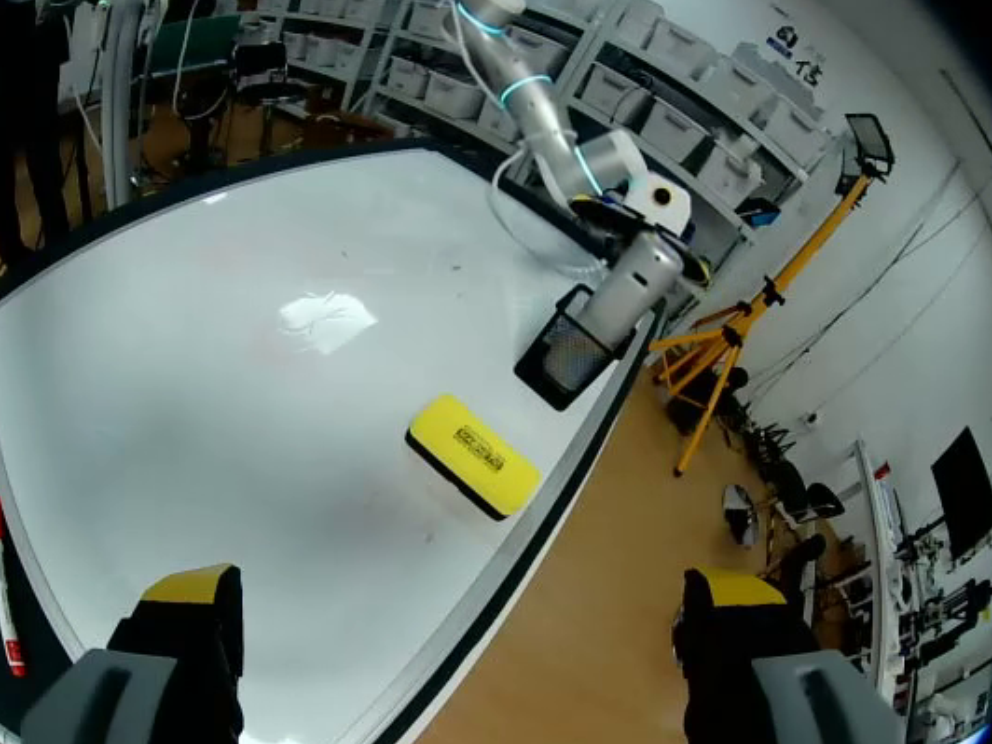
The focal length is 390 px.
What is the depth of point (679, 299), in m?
1.96
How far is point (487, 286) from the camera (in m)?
0.49
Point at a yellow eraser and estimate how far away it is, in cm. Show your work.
Position in the image: (463, 450)
Endpoints: (422, 412), (524, 502)
Size in pixels = sqrt((524 - 422)^2 + (502 - 412)^2) = 136 px
Physical size ≈ 10.8 cm
Depth = focal length * physical size / size in pixels = 390 * 10.8 / 136 = 31.0 cm
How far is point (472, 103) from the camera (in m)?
1.69
